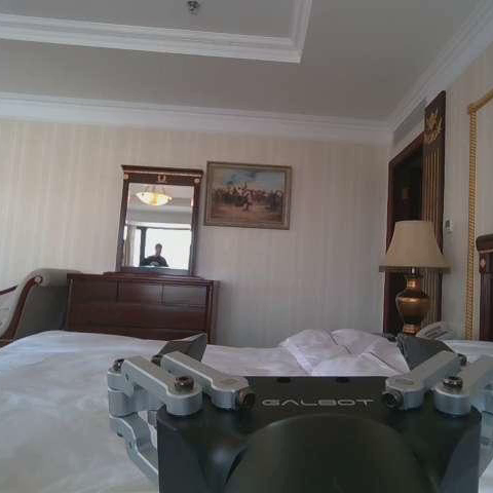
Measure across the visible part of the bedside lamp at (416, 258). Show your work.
Physical span ≈ 57.1 cm
Opposite edges: (398, 309), (429, 222)
Span in the image = √((429 - 398)² + (309 - 222)²) = 92 px
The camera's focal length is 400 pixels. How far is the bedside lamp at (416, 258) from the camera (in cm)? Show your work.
Depth = focal length · physical span / span in the image = 400 · 57.1 / 92 = 248.3 cm
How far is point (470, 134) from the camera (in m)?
2.328
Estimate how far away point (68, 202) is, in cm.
364.9
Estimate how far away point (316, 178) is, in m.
3.814
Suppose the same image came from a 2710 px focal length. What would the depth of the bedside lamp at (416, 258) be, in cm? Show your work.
Depth = focal length · physical span / span in the image = 2710 · 57.1 / 92 = 1682.0 cm
